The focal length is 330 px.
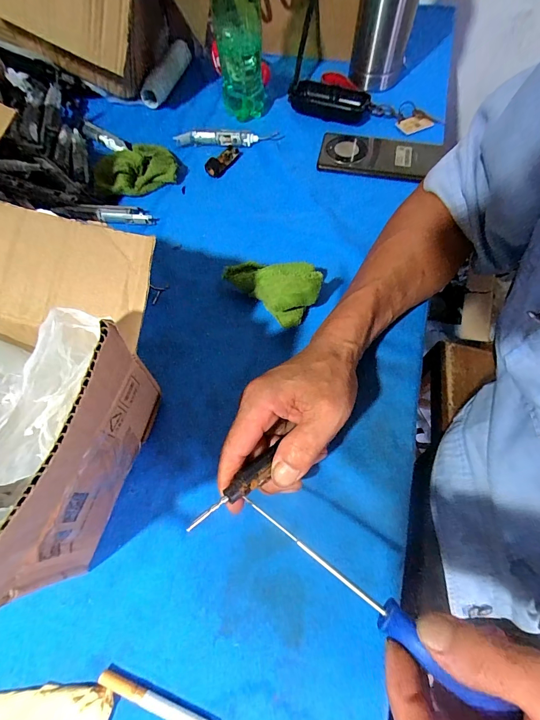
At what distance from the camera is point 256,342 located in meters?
0.345

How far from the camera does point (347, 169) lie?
0.443 meters

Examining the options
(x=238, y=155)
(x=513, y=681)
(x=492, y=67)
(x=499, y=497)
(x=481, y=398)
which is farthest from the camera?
(x=492, y=67)

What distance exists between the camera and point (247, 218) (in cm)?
42.1

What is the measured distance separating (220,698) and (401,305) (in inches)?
13.16

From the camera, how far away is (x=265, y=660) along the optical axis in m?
0.237

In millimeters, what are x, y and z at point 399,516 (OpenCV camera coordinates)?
(106, 127, 272)

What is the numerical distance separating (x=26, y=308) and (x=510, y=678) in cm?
34.5

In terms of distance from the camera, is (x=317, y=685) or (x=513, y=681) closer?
(x=513, y=681)

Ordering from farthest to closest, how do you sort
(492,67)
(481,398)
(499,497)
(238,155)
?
(492,67)
(238,155)
(481,398)
(499,497)

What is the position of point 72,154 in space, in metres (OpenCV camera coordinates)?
(-0.273, -0.284, 0.462)

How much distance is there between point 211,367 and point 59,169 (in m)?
0.346

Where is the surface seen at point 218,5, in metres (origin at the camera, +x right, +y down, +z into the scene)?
(-0.072, -0.499, 0.470)

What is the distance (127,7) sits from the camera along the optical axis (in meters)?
0.389

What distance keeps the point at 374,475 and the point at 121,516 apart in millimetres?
213

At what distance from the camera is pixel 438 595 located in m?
0.353

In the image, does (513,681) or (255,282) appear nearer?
(513,681)

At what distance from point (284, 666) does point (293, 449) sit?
0.154 metres

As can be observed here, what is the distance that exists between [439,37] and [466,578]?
34.48 inches

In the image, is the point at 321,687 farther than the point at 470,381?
No

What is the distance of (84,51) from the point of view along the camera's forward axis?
15.98 inches

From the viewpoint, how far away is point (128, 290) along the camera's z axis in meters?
0.230

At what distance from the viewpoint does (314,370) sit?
24.9 centimetres
